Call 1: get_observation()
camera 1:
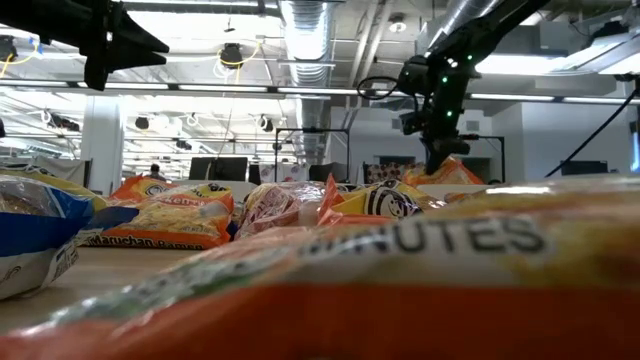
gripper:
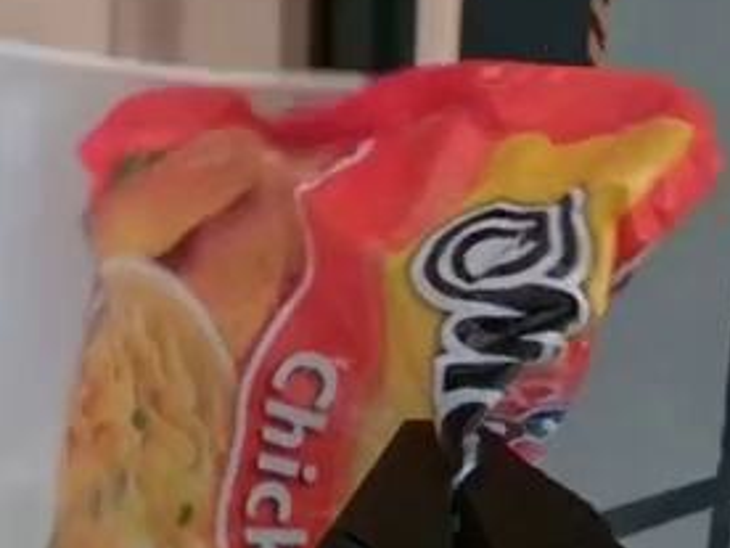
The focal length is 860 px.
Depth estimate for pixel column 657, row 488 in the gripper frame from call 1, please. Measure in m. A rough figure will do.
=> 1.65
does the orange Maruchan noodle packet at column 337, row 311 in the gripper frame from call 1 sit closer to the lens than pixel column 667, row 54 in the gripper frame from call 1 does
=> yes
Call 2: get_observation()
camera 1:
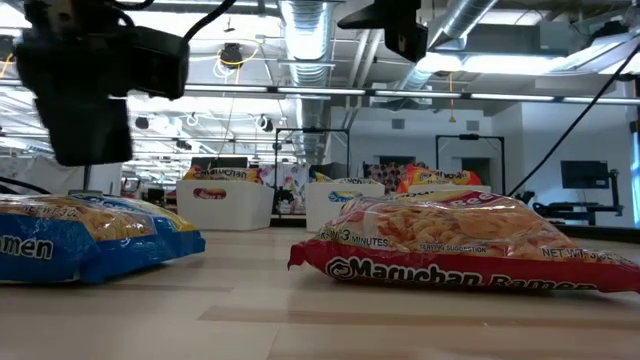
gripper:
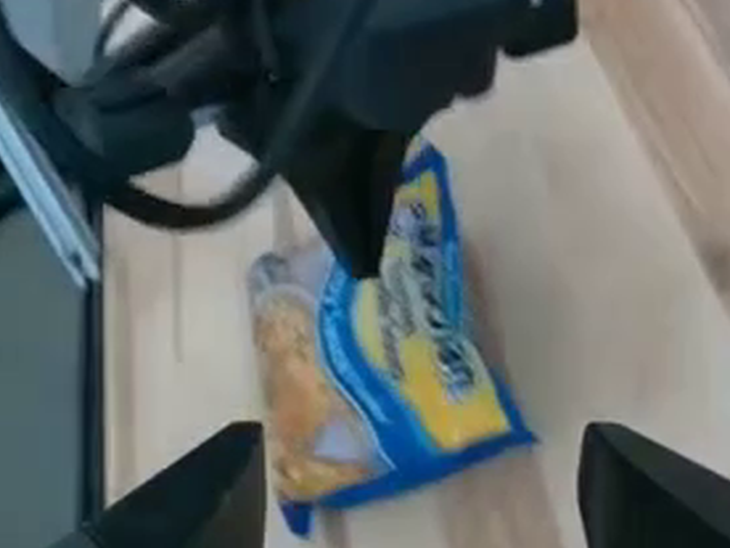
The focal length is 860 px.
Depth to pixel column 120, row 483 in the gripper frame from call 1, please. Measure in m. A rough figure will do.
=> 0.13
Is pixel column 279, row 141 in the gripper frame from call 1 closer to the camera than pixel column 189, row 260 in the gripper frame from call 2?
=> yes
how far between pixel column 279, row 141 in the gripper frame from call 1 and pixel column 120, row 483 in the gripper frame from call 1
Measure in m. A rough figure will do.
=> 0.06
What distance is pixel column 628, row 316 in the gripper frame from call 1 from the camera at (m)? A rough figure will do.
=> 1.51
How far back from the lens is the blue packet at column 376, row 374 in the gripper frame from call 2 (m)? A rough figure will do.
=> 0.36
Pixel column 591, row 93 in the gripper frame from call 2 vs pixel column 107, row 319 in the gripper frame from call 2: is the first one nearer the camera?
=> yes
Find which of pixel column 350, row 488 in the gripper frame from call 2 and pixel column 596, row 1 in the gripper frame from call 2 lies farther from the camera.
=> pixel column 596, row 1 in the gripper frame from call 2
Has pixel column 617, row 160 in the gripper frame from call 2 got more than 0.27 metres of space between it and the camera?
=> yes
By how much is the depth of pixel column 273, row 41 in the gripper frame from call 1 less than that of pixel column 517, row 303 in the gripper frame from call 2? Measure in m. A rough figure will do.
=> 0.16
